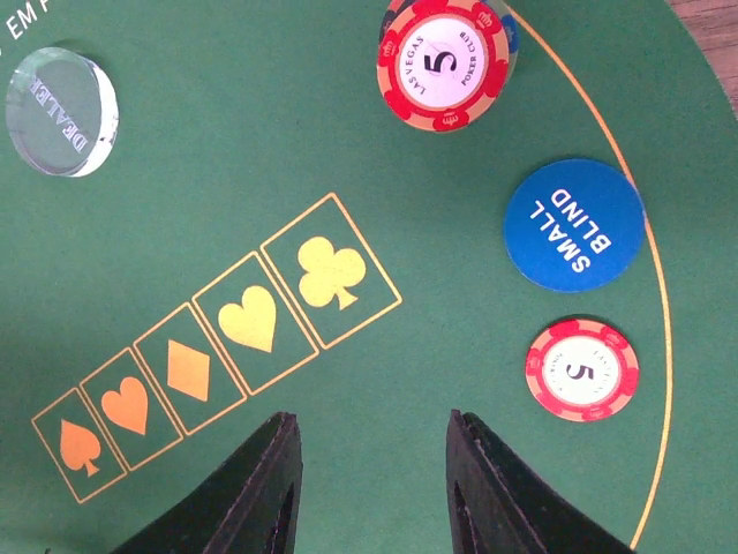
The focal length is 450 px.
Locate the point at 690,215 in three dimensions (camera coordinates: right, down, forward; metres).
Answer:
(0.114, -0.022, 0.157)

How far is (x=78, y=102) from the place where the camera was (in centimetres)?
21.6

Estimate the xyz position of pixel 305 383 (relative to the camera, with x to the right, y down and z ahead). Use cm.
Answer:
(-2.8, 4.9, 20.6)

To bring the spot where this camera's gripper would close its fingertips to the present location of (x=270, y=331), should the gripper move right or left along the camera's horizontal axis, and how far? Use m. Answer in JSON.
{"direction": "left", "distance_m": 0.046}

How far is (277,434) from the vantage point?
0.081 metres

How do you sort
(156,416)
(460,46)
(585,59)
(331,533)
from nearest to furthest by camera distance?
1. (460,46)
2. (585,59)
3. (331,533)
4. (156,416)

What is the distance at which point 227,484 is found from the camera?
0.064m

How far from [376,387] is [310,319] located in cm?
4.2

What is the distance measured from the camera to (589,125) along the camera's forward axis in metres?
0.163

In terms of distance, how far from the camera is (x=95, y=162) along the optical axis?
220 millimetres

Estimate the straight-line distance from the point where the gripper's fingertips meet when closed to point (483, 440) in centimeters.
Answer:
2.6

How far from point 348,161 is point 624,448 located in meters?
0.158

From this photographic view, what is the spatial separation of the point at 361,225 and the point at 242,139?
67 millimetres

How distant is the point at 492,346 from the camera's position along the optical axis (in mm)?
181

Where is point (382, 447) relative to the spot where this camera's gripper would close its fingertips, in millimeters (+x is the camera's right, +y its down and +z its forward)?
(5, 41, 104)

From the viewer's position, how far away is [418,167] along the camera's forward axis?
0.181m

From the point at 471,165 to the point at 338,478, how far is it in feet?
0.493

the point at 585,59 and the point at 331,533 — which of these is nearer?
the point at 585,59

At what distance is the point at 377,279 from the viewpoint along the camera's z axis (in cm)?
19.1

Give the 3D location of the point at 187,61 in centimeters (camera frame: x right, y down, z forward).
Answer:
(-8.2, -9.8, 20.4)

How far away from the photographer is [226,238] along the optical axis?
20.9 centimetres

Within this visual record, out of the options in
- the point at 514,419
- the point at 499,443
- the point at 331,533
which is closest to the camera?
the point at 499,443

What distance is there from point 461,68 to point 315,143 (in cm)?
7.7

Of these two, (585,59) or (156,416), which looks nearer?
(585,59)

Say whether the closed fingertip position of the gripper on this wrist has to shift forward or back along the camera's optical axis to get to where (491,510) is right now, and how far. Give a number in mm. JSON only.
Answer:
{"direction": "back", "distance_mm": 28}

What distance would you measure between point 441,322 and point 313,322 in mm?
57
